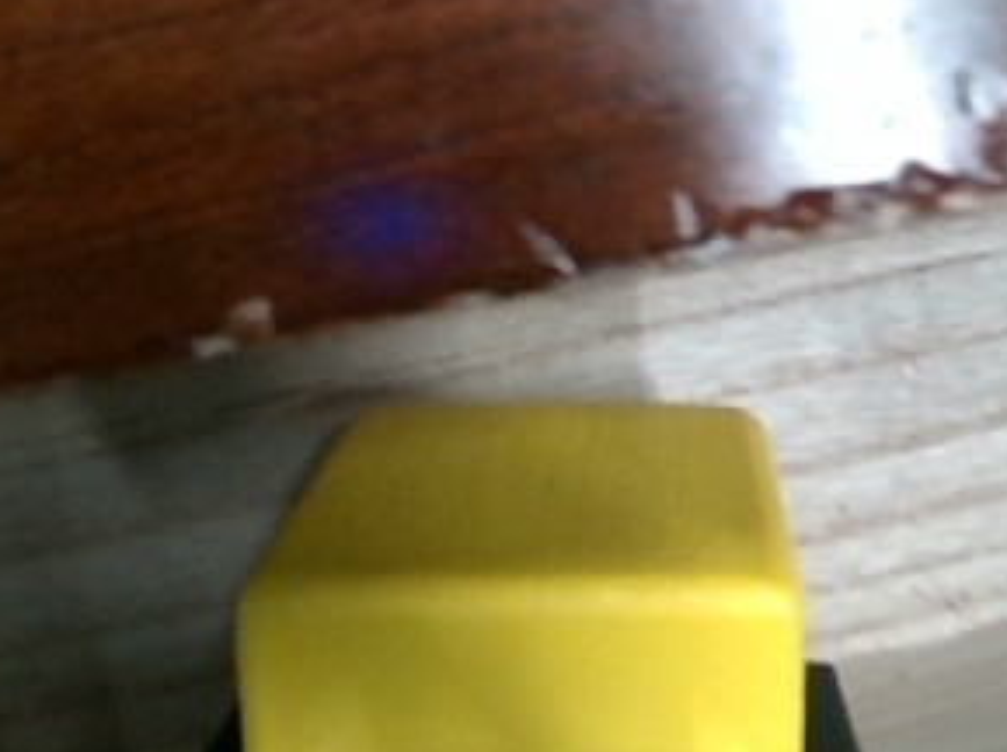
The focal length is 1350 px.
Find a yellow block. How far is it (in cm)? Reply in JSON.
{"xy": [517, 631], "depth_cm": 12.0}
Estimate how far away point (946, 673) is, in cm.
18.8
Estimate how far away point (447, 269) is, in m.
0.094
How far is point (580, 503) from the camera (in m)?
0.140
